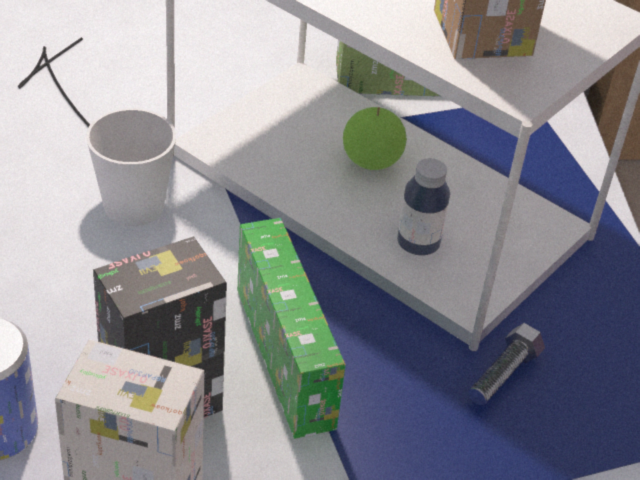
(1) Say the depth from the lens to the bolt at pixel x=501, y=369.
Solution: 1.149 m
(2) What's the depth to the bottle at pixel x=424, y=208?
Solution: 1.217 m
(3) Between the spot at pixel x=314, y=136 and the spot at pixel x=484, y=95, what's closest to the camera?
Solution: the spot at pixel x=484, y=95
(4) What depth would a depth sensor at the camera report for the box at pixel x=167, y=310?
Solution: 0.992 m
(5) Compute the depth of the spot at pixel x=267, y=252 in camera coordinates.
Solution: 1.143 m
